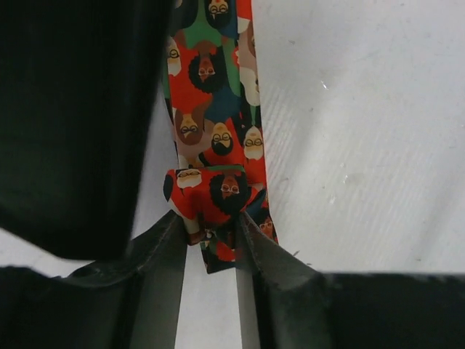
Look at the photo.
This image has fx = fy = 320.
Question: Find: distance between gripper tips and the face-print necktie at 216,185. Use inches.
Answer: 1

